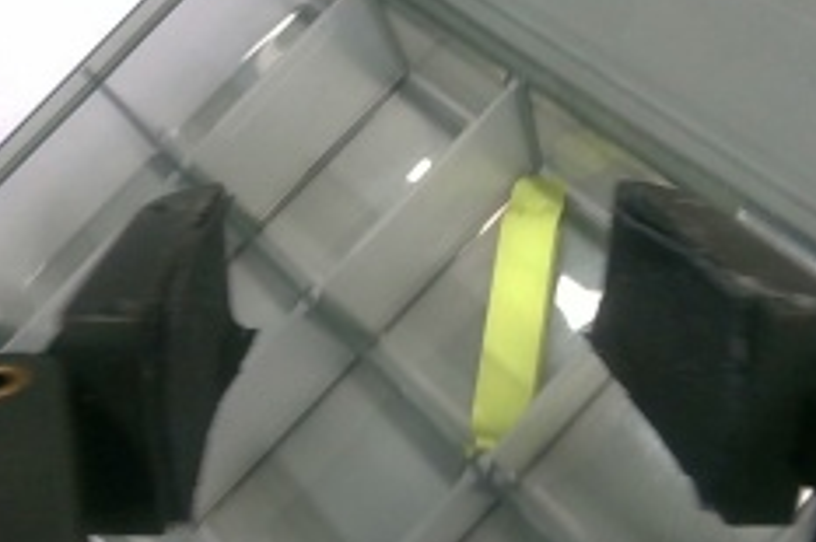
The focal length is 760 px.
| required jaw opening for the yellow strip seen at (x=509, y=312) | 1.4 centimetres |
